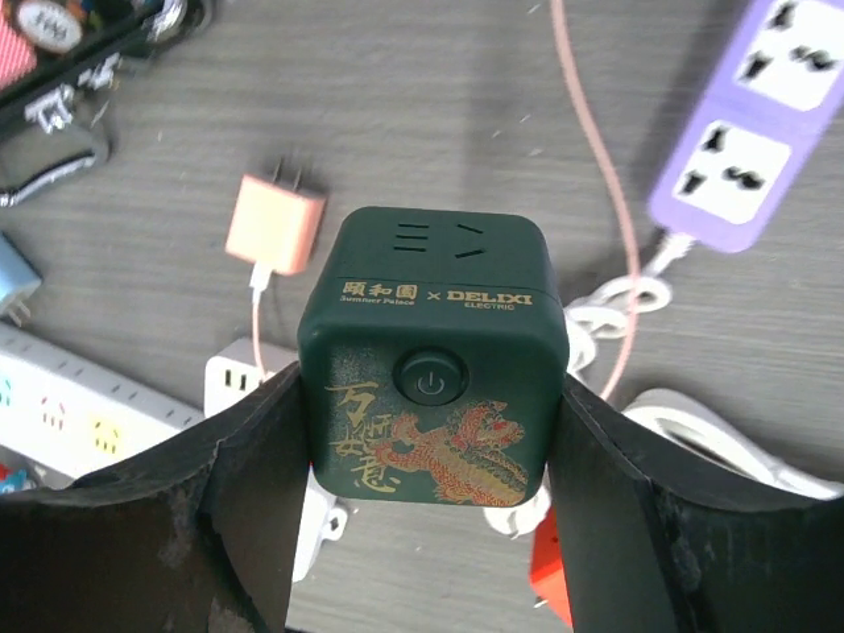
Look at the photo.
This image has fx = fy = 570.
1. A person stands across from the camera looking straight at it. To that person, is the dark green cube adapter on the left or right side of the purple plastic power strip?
Right.
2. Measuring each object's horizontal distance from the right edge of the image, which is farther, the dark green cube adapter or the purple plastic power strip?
The dark green cube adapter.
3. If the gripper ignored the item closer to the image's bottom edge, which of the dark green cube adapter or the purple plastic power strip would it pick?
The purple plastic power strip.
